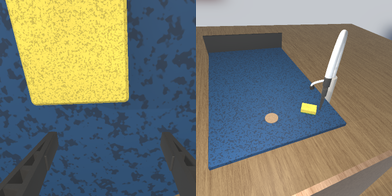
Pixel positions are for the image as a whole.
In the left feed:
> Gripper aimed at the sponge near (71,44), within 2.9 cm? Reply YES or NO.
NO
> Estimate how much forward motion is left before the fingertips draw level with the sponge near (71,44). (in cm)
That'd be 1.3 cm.
